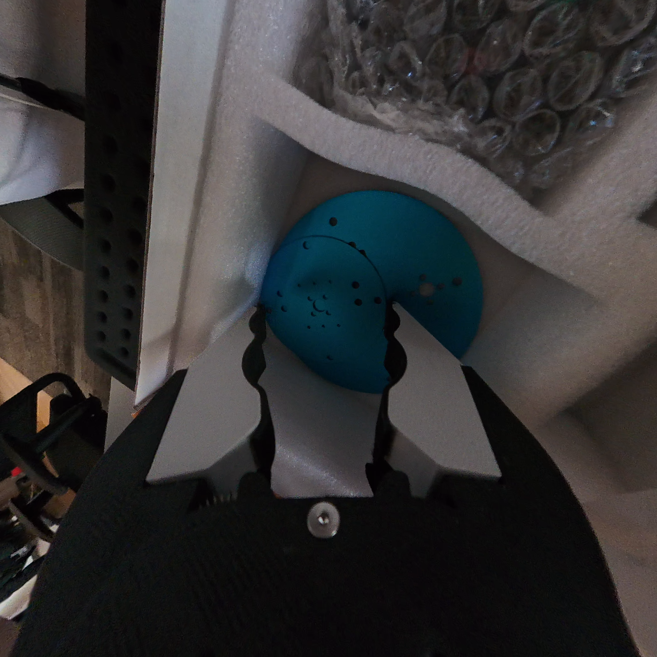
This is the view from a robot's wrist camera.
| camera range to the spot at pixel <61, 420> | 0.890 m |
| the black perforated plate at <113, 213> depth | 0.176 m |
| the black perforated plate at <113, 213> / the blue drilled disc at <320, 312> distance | 0.146 m |
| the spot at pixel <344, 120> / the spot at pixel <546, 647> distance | 0.110 m |
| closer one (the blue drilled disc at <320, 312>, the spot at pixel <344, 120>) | the spot at pixel <344, 120> |
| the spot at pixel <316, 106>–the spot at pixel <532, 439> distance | 0.103 m |
